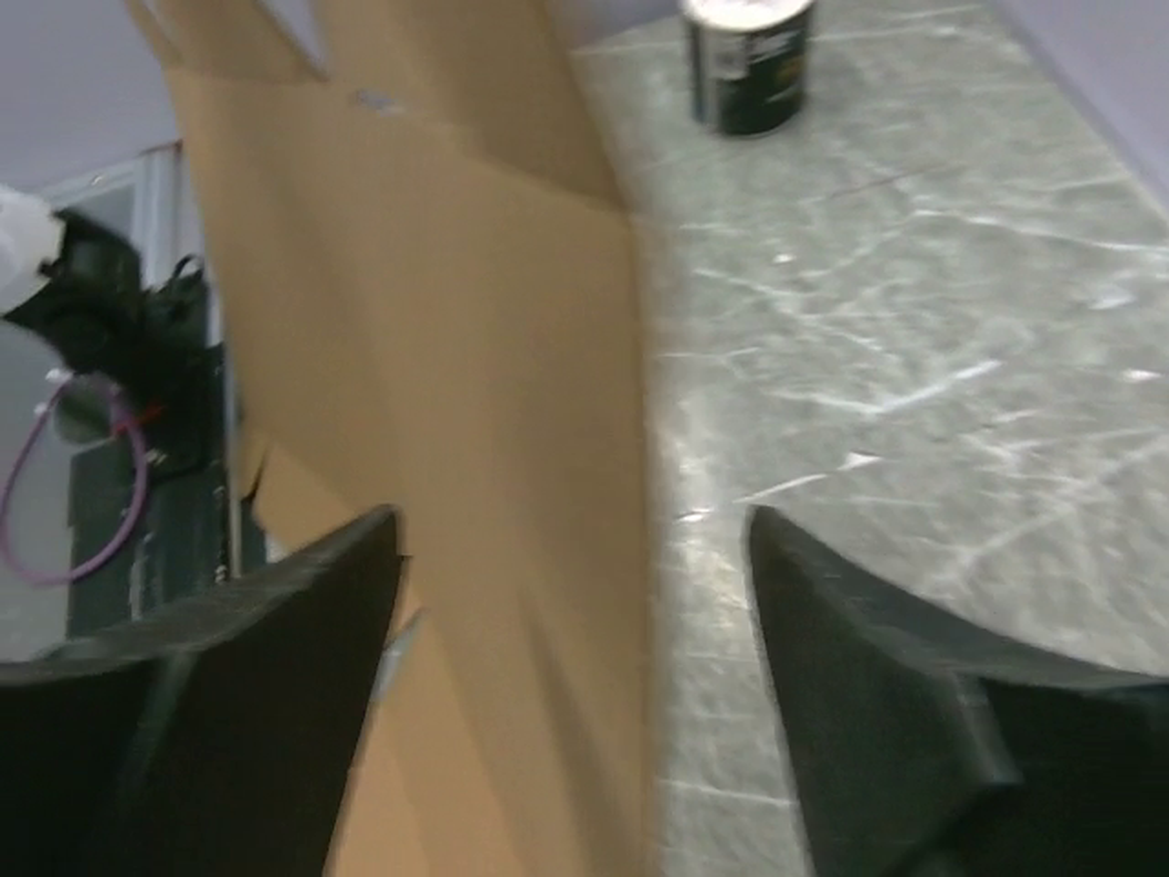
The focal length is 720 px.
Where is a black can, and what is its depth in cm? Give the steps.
Location: (749, 44)
Opposite edges: (691, 68), (806, 68)
Size in the image = 806 − 691 = 115 px
True size ≈ 9.3 cm
Depth = focal length × true size / size in the image = 720 × 9.3 / 115 = 58.2 cm
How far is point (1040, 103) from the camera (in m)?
0.589
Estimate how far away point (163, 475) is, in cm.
55.3
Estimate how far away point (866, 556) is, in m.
0.451
